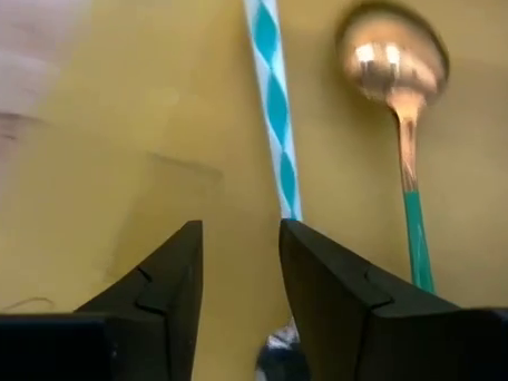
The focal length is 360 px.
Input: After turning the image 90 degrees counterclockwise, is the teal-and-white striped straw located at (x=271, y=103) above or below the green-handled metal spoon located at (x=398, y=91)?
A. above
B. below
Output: B
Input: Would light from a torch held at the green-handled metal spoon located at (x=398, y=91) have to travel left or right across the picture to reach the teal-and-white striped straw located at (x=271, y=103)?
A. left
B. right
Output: A
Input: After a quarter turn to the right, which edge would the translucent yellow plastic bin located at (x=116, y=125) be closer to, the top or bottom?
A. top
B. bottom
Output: A
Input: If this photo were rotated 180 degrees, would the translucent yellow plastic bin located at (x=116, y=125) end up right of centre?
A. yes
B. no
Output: A
